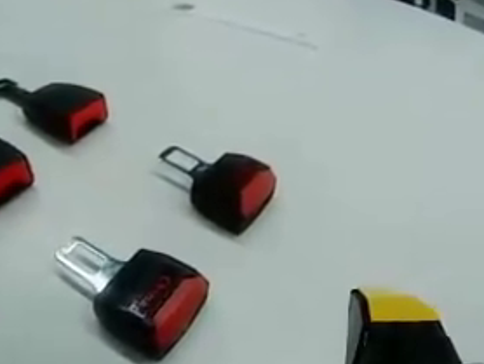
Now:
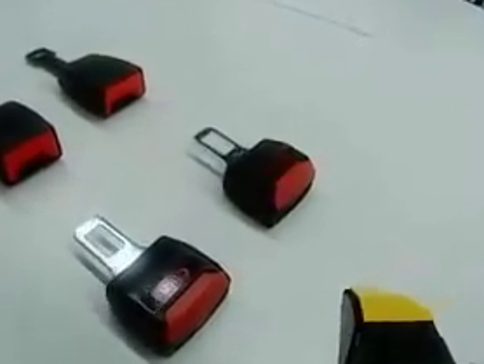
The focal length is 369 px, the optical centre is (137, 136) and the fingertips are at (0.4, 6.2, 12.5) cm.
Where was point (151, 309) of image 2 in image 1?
[140, 315]
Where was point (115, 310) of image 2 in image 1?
[103, 322]
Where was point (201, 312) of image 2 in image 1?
[185, 316]
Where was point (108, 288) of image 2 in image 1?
[94, 302]
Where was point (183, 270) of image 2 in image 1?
[164, 278]
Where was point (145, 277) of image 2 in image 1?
[129, 288]
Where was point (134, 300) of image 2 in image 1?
[122, 309]
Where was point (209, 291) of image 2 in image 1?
[191, 296]
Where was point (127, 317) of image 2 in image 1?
[116, 327]
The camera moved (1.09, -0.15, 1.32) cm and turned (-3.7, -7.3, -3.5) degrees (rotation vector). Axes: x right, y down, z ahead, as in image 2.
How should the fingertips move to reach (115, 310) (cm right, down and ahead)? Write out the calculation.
Same point in image 1: (103, 322)
Lens distortion: too large to triangulate
Depth by eye ~ 17.4 cm
Right of the camera ~ -1.1 cm
Down from the camera ~ 9.0 cm
From the fingertips = (right, down, depth) - fingertips = (-1.1, 9.0, 17.4) - (0.4, 6.2, 12.5) = (-1.5, 2.8, 4.9) cm
Would the fingertips close on that exact spot? no
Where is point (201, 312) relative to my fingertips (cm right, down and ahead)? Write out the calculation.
Same point in image 1: (185, 316)
Lens distortion: too large to triangulate
Depth by eye ~ 16.5 cm
Right of the camera ~ 3.1 cm
Down from the camera ~ 8.7 cm
From the fingertips = (right, down, depth) - fingertips = (3.1, 8.7, 16.5) - (0.4, 6.2, 12.5) = (2.7, 2.5, 4.0) cm
Would the fingertips close on that exact spot? no
